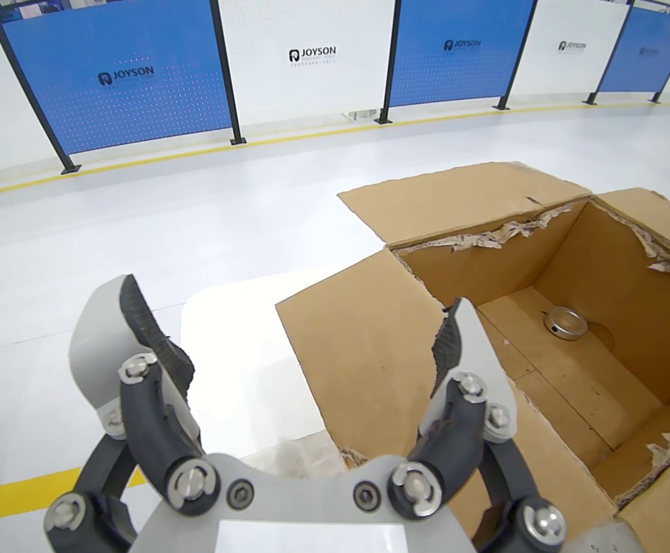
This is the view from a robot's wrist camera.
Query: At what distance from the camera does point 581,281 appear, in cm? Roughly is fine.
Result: Roughly 44 centimeters.
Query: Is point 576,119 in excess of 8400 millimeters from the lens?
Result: No.
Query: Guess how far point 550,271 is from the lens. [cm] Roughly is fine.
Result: Roughly 47 centimeters.
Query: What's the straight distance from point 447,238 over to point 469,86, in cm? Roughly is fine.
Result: Roughly 359 centimeters.
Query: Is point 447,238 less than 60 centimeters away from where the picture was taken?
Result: Yes.
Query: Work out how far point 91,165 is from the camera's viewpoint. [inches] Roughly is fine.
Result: Roughly 89 inches.
